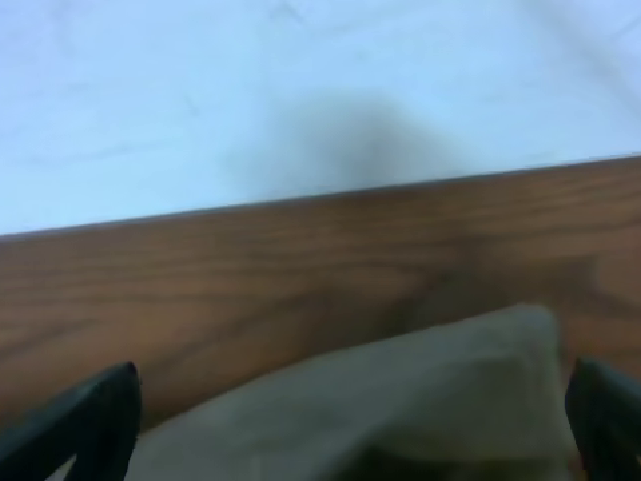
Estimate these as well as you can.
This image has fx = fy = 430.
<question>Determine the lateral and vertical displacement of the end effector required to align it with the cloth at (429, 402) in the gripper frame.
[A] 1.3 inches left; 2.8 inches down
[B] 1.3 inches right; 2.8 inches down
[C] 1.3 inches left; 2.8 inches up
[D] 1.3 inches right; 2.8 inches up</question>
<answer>[B] 1.3 inches right; 2.8 inches down</answer>
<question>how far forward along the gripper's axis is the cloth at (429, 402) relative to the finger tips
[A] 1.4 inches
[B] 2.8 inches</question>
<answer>[B] 2.8 inches</answer>
